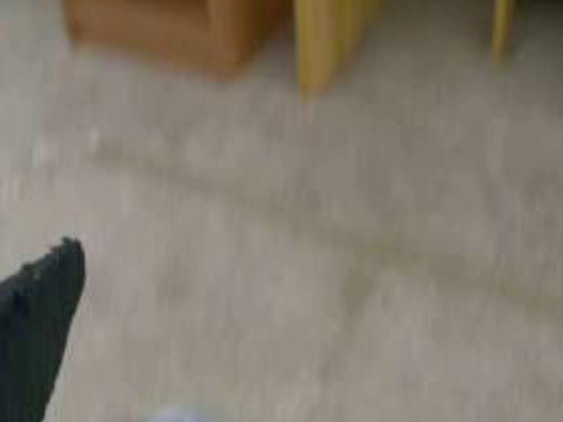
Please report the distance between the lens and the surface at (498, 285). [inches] 35.2 in
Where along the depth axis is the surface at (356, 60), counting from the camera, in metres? 1.324 m
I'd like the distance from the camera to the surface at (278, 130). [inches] 46.6 in
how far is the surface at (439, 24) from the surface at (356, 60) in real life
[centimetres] 20.9 cm
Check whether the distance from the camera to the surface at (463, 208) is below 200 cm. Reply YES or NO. YES
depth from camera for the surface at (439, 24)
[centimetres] 139.5 cm
